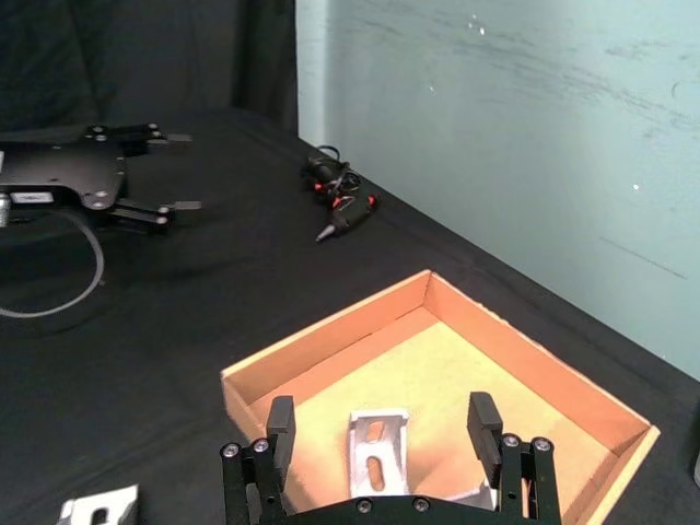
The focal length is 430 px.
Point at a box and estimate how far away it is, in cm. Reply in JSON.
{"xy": [417, 347], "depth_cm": 35.9}
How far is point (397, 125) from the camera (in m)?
0.92
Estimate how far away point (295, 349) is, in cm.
30.7
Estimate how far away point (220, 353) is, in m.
0.34
